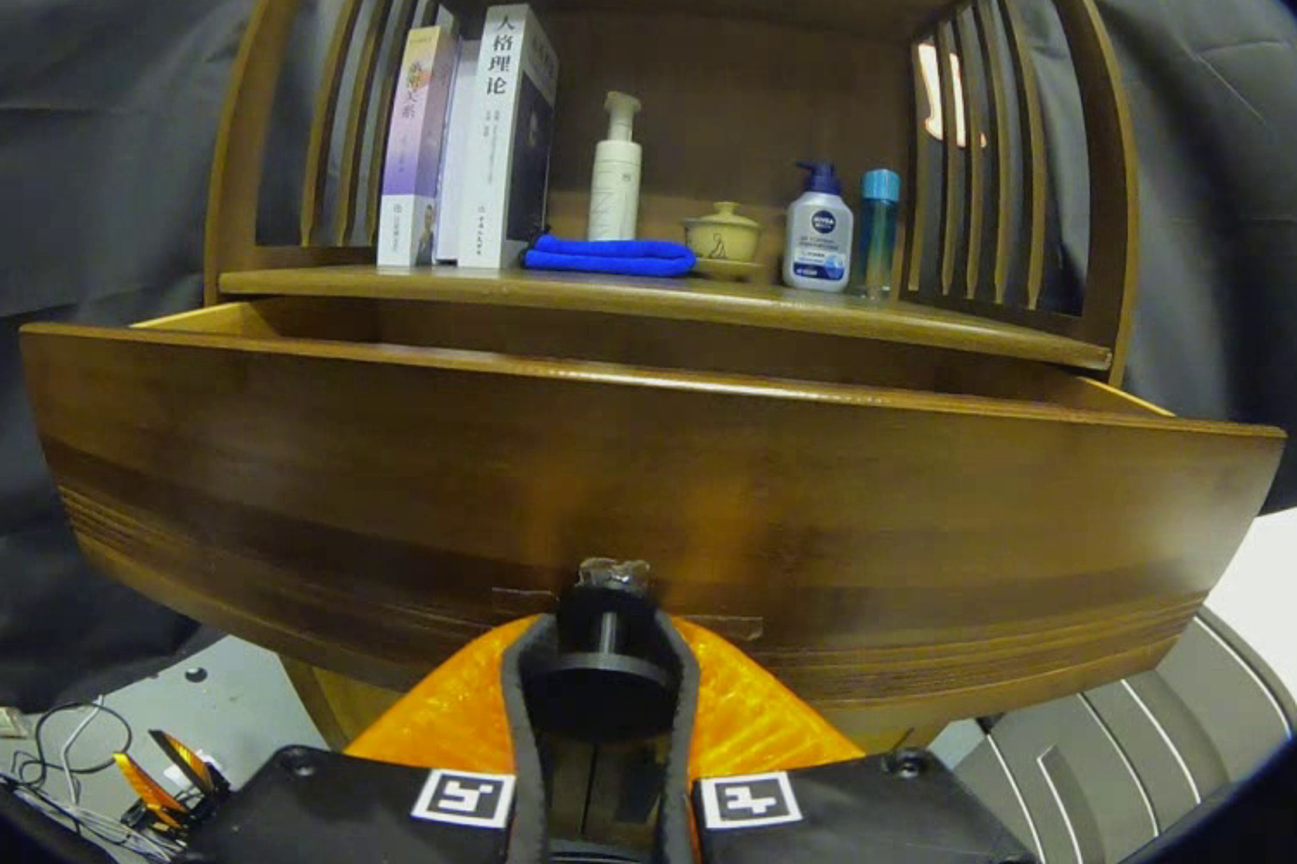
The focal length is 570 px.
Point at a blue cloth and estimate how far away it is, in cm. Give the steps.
Location: (638, 256)
Opposite edges: (524, 252), (695, 259)
Apparent size = √((695 − 524)² + (259 − 252)²) = 171 px
Physical size ≈ 13.6 cm
Depth = focal length × physical size ÷ apparent size = 570 × 13.6 ÷ 171 = 45.3 cm
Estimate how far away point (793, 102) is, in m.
0.52
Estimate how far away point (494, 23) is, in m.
0.36
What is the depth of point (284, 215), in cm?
72.9
